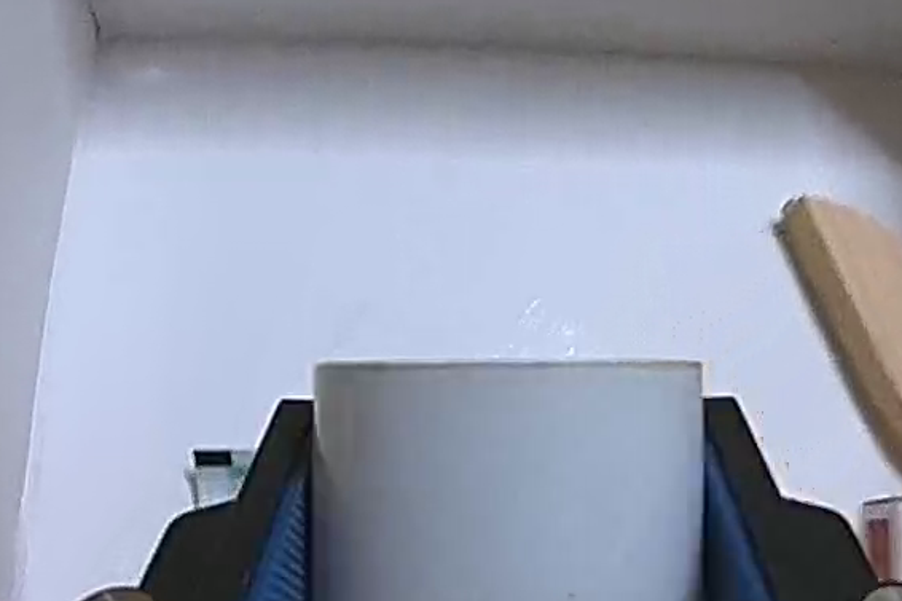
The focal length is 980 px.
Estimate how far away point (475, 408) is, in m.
0.087
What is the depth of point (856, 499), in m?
0.225
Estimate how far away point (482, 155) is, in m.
0.261
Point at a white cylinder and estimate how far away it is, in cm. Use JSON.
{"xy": [486, 506], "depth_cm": 8.5}
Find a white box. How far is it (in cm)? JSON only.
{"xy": [512, 45], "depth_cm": 27.5}
